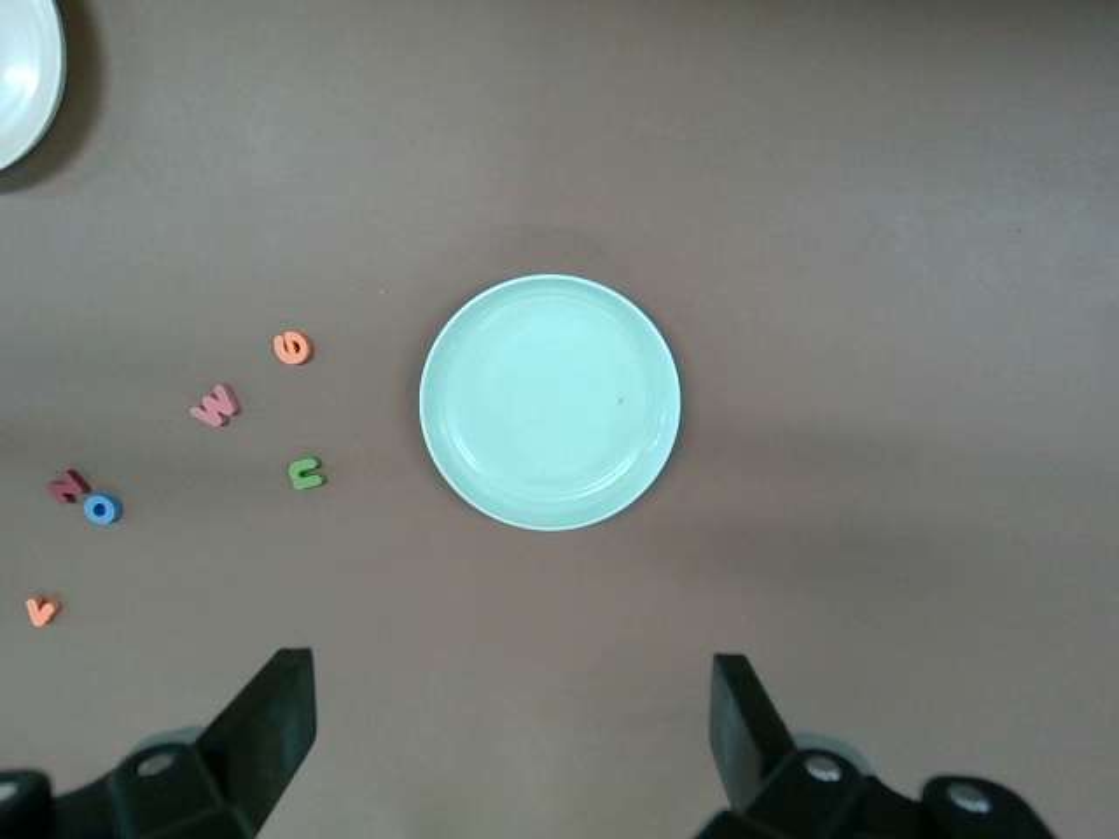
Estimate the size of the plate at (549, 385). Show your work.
True size ≈ 19.8 cm
Edge pixels: (420, 402), (679, 402)
Size in pixels = 679 - 420 = 259 px
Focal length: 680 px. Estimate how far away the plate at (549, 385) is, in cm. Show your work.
Depth = focal length × true size / size in pixels = 680 × 19.8 / 259 = 52.0 cm
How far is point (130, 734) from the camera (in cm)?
61.2
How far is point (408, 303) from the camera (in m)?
0.525
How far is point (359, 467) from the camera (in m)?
0.555
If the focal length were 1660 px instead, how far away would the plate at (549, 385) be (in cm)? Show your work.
Depth = focal length × true size / size in pixels = 1660 × 19.8 / 259 = 126.9 cm
